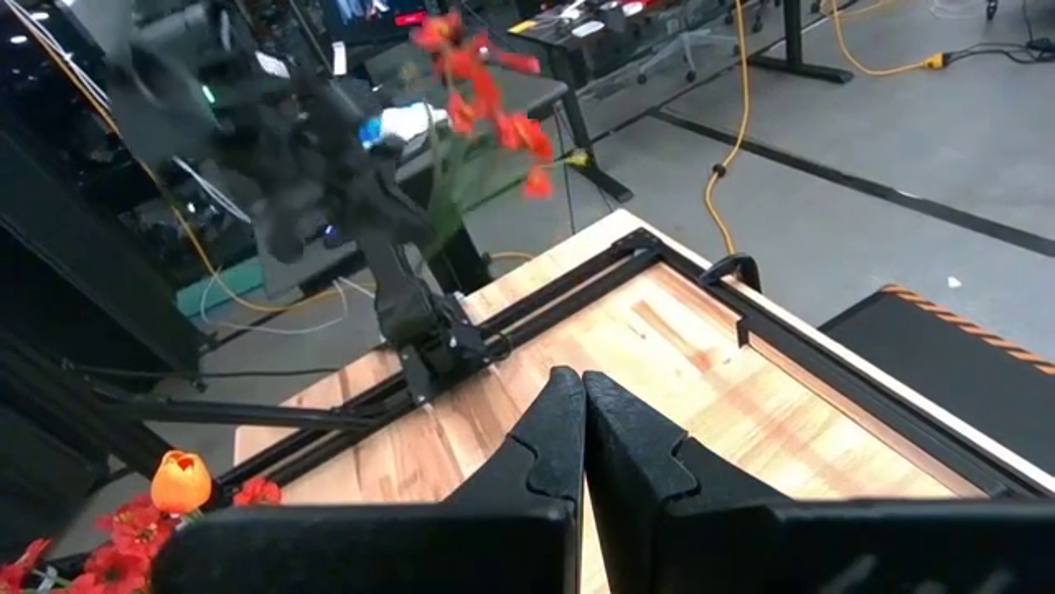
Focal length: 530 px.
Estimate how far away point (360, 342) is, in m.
2.496
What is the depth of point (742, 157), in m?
2.687
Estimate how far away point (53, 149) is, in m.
2.642
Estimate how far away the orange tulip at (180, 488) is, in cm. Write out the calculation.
Actual size ≈ 3.8 cm
Opposite edges: (176, 512), (188, 454)
Apparent size = √((188 - 176)² + (512 - 454)²) = 59 px
Depth = focal length · actual size / apparent size = 530 · 3.8 / 59 = 34.1 cm
